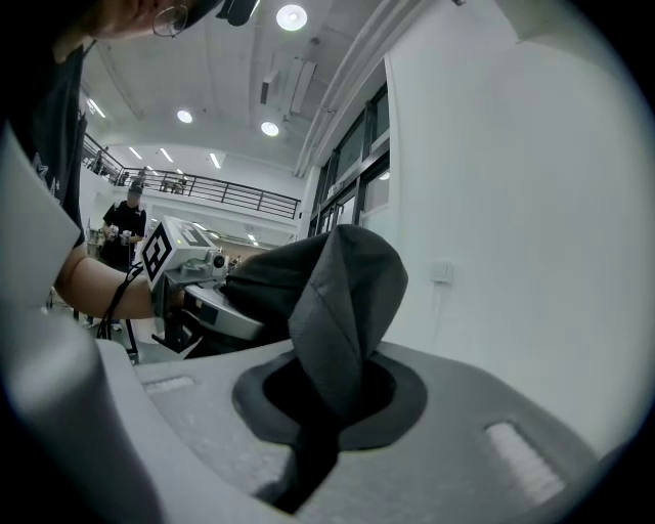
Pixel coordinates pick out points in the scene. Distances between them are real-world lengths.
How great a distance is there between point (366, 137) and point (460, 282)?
276.5 cm

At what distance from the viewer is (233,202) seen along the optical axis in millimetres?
4399

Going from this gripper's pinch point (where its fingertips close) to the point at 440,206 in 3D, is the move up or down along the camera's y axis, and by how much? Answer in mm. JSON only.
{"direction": "up", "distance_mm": 300}

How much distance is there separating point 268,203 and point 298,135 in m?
2.297

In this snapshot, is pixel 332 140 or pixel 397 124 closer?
pixel 397 124

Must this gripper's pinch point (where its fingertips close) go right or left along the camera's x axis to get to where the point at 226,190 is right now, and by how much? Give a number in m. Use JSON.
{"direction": "left", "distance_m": 3.340}

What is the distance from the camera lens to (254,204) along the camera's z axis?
451.3 centimetres

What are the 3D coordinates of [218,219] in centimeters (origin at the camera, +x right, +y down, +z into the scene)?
(-367.3, -127.4, 442.3)

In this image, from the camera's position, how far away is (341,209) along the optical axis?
8.703ft

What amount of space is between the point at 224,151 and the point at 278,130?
2184 millimetres

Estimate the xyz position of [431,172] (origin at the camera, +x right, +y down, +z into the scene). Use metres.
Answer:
(0.554, -0.465, 0.688)

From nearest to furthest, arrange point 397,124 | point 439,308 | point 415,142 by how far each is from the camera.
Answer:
point 439,308 < point 415,142 < point 397,124

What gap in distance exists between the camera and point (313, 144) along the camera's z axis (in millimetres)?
3800

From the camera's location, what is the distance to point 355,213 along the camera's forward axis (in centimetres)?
195.5

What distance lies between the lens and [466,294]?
46.3 centimetres

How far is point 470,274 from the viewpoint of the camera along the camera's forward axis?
46.3 centimetres

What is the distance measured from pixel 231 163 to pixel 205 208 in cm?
183.4

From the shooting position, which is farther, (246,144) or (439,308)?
(246,144)

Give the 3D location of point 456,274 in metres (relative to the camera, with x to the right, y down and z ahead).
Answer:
(0.510, 0.068, 0.514)

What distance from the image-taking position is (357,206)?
1967 millimetres

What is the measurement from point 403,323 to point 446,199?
640 mm

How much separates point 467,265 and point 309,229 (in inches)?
157.69

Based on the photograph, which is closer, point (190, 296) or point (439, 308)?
point (190, 296)

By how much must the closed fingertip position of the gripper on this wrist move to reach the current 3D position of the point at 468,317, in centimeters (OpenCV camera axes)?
(51.6, 16.7, 32.6)

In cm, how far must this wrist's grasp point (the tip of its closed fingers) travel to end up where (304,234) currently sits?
421.4

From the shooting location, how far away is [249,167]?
4.549 metres

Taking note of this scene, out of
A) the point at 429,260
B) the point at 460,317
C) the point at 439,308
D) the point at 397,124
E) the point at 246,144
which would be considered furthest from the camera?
the point at 246,144
